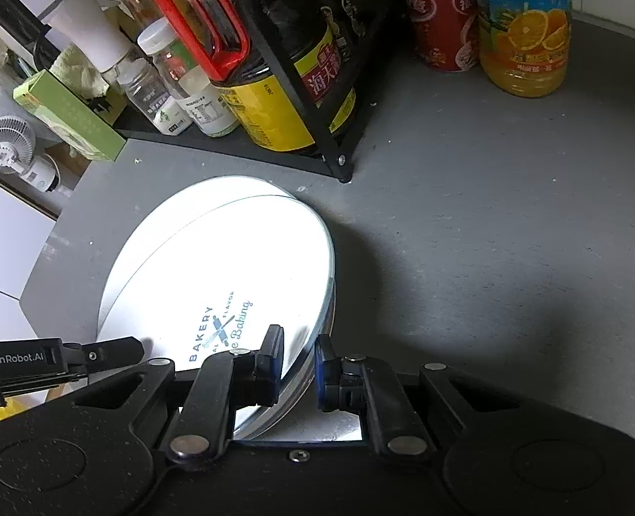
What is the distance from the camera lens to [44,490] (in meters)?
0.035

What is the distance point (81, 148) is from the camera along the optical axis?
0.420 meters

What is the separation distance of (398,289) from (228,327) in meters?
0.116

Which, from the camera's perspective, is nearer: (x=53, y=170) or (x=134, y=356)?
(x=134, y=356)

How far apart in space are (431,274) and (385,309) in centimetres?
3.8

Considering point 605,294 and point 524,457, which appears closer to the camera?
point 524,457

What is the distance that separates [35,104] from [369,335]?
45.0 cm

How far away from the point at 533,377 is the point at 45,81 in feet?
1.780

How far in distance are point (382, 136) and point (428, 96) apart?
6.0 centimetres

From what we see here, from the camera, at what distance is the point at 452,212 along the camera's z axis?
247 millimetres

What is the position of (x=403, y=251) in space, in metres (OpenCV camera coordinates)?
(0.059, -0.004, 0.249)

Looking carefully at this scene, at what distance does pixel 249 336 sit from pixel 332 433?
0.097 m

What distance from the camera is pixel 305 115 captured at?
0.222 metres

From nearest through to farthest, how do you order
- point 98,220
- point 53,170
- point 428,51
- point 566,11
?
1. point 566,11
2. point 428,51
3. point 98,220
4. point 53,170

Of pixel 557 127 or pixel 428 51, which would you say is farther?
pixel 428 51

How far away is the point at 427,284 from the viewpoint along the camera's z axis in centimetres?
23.5

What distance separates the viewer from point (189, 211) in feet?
0.794

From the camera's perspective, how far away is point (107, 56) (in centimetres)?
30.5

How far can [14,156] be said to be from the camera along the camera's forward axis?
2.920 ft

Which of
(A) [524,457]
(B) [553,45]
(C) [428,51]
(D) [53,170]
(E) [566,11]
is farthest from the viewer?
(D) [53,170]

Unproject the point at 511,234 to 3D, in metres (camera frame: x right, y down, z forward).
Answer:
(0.133, -0.015, 0.226)

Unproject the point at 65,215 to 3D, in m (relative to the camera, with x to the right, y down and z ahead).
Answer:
(-0.359, -0.060, 0.435)

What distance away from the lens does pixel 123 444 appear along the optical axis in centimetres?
5.1
